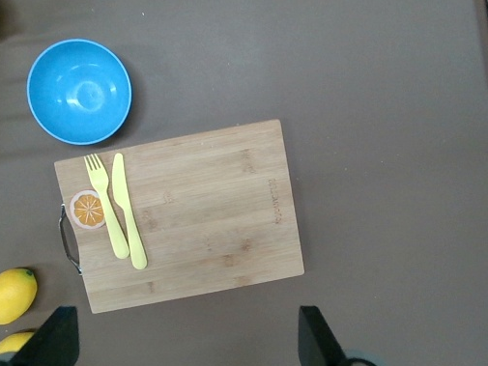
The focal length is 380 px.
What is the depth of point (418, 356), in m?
0.600
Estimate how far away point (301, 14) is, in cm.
52.9
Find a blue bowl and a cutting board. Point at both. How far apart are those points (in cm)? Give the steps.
Blue bowl: at (79, 94), depth ≈ 52.3 cm
Cutting board: at (213, 200), depth ≈ 54.8 cm
Gap across the image ≈ 24.0 cm
Depth gap = 54.8 − 52.3 = 2.5 cm
Straight-line distance = √(gap across the image² + depth gap²) = √(24.0² + 2.5²) = 24.1 cm
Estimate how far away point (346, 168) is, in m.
0.558
